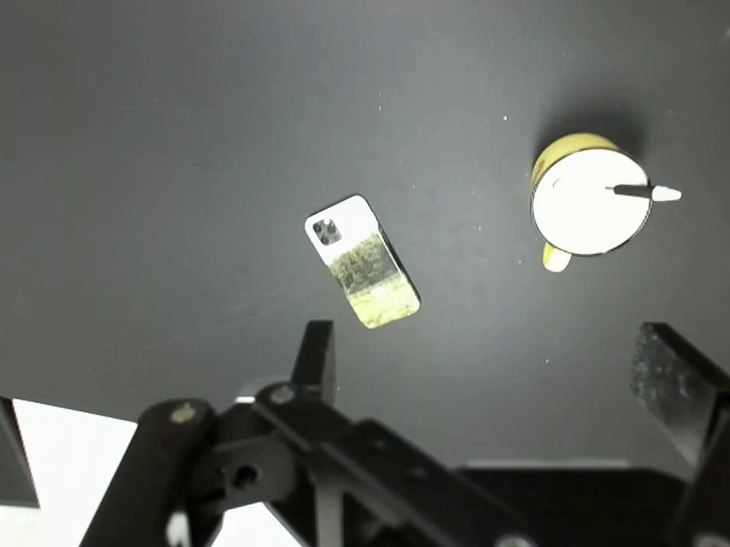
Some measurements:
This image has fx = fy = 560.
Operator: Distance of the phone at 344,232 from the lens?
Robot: Roughly 61.2 cm
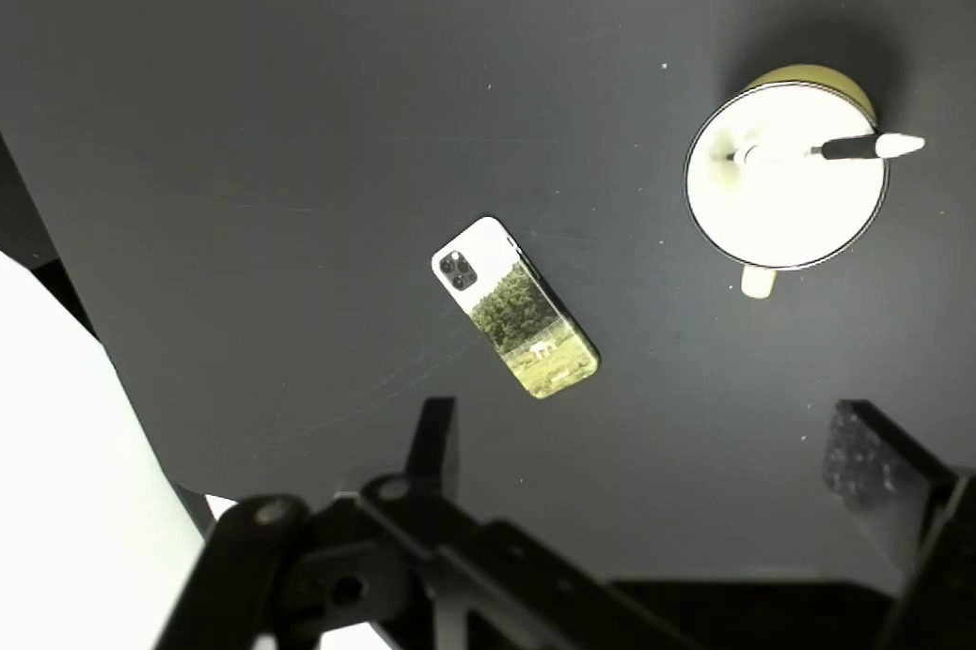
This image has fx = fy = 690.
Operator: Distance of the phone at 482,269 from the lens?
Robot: Roughly 54.8 cm
